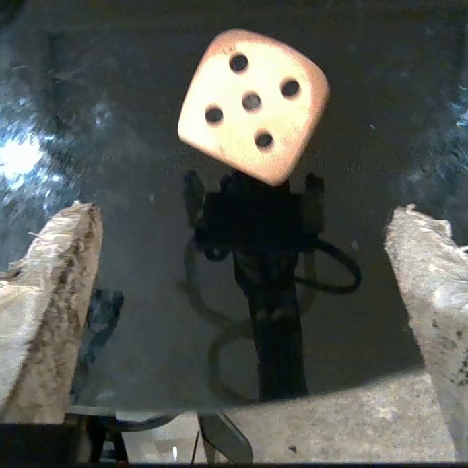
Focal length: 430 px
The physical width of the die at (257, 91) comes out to 5.3 cm.
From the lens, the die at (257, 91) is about 17.0 cm away.
